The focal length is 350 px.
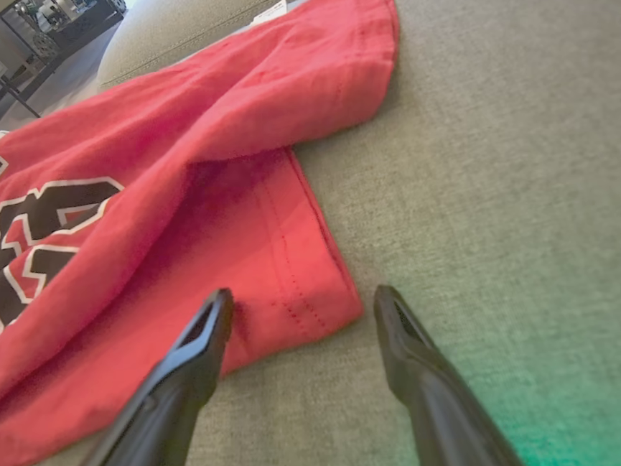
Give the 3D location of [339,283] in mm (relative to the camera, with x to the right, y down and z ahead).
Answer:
(9, 15, 103)

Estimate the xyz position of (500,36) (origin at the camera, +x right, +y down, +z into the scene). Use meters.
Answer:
(0.075, -0.077, 0.148)

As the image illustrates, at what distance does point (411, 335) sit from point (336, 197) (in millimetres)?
62

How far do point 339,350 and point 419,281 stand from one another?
3.0 centimetres

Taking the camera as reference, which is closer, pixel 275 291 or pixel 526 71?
pixel 275 291

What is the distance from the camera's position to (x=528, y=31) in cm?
14.5

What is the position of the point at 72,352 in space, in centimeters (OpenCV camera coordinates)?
(-9.4, 4.7, 13.1)

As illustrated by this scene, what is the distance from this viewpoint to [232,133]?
136 millimetres

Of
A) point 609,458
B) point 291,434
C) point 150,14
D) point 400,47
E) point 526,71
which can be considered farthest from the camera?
point 150,14

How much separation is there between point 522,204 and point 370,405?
7.0 cm

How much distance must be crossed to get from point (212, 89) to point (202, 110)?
1.3 cm

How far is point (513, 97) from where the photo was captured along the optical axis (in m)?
0.126

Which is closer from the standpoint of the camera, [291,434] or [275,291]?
[291,434]

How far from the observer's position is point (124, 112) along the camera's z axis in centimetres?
20.4

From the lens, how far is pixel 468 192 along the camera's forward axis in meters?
0.112

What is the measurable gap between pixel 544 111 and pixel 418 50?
0.066 meters

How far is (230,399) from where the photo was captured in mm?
101

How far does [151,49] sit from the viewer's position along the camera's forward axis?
49.6 centimetres

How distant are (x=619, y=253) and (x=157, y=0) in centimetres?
67.0

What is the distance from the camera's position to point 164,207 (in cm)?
13.4

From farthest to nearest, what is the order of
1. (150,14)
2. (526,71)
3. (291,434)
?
(150,14)
(526,71)
(291,434)

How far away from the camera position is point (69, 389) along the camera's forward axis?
4.77 inches
